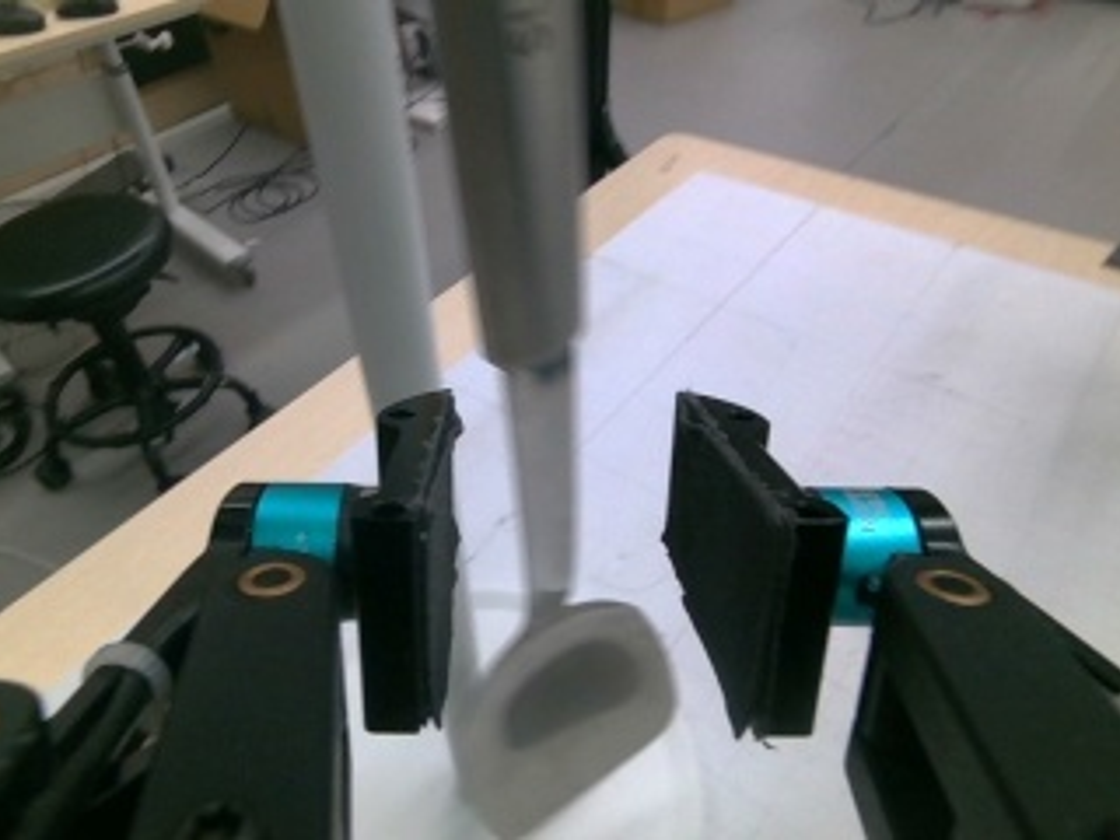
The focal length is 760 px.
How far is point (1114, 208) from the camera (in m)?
1.844
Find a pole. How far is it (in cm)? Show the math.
Pixel: (358, 194)
Opposite edges: (326, 205), (419, 190)
Apparent span = √((419 − 326)² + (205 − 190)²) = 94 px
Real span ≈ 1.8 cm
Distance = focal length × real span ÷ apparent span = 760 × 1.8 ÷ 94 = 14.6 cm
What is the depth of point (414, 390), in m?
0.174
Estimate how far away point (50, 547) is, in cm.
132.2
